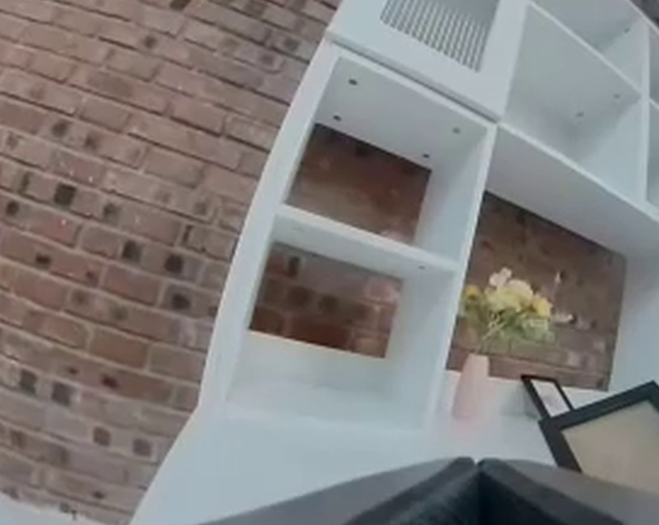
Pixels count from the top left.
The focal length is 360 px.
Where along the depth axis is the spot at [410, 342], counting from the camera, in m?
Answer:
0.580 m.
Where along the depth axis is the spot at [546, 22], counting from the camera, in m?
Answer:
0.584 m.
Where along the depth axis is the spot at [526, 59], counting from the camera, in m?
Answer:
0.697 m.
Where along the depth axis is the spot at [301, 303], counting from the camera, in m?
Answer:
0.754 m.
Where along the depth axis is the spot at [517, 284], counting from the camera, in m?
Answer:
0.642 m.
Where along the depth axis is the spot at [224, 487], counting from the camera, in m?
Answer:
0.261 m.
